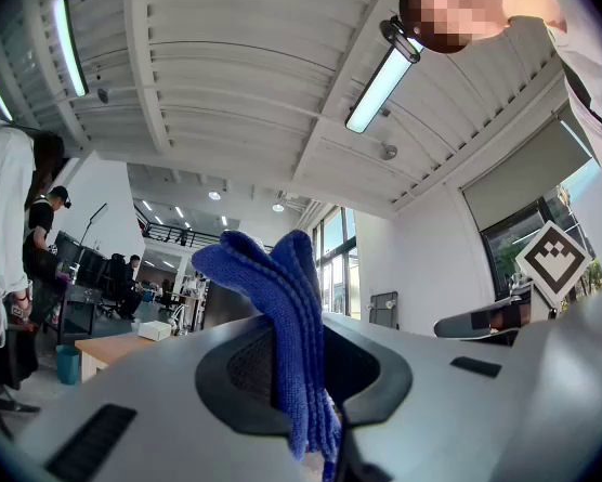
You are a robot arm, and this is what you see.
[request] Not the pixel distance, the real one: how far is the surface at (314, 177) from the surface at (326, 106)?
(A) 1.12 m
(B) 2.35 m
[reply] (A)
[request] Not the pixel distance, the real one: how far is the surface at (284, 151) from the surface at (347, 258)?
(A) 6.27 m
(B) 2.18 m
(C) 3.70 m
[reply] (C)
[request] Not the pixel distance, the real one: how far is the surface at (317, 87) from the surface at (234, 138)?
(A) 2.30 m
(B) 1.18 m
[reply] (B)
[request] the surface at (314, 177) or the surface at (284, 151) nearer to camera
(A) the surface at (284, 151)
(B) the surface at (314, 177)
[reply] (A)
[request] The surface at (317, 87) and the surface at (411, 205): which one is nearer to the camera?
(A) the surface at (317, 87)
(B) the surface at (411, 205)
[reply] (A)
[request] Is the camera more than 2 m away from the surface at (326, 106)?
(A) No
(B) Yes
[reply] (A)
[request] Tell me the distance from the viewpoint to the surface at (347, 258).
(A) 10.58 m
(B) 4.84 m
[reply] (B)
